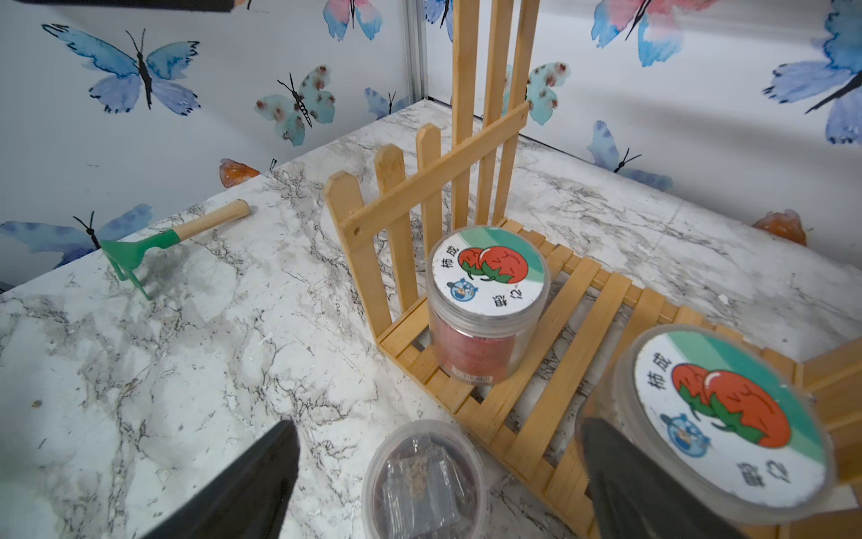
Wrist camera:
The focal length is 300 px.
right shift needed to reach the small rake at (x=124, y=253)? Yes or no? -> No
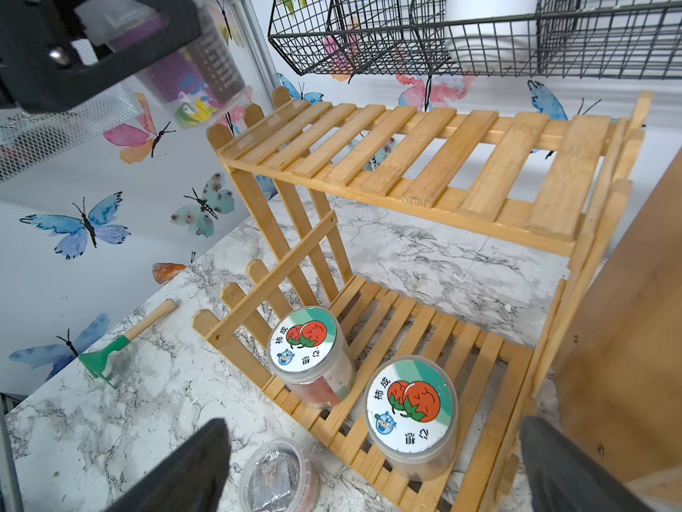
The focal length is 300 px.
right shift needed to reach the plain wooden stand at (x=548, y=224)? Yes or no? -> Yes
